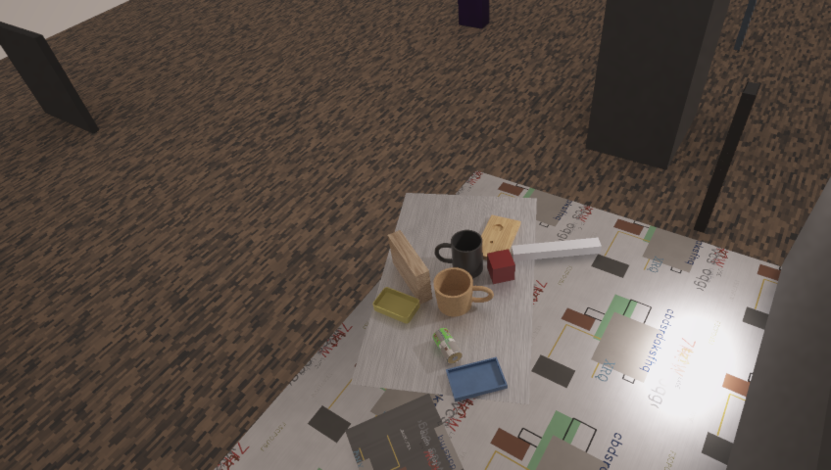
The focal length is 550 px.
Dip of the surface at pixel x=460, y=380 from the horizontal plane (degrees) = 0
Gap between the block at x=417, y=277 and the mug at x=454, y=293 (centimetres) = 0.9
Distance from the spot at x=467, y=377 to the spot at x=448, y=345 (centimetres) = 6.7
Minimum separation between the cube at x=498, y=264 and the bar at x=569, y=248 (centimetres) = 1.3
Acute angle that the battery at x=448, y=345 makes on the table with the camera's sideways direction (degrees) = 65
